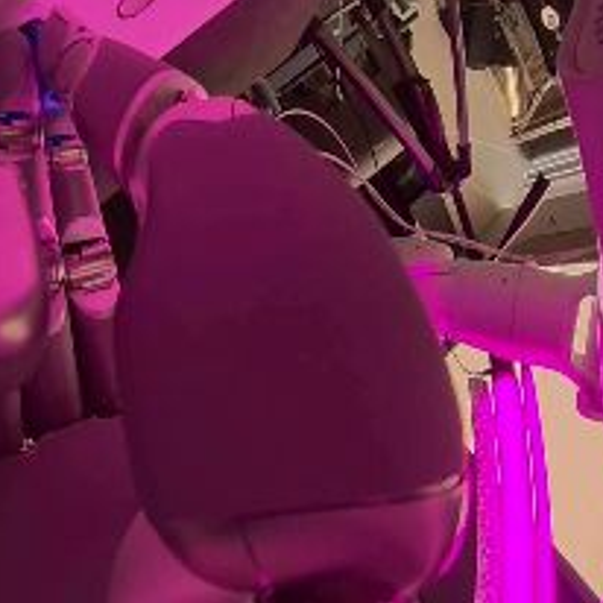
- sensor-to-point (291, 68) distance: 130 centimeters
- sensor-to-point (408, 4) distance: 139 centimeters
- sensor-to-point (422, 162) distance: 71 centimeters
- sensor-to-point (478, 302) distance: 50 centimeters
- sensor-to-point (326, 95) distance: 149 centimeters
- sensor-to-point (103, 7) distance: 11 centimeters
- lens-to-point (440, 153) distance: 75 centimeters
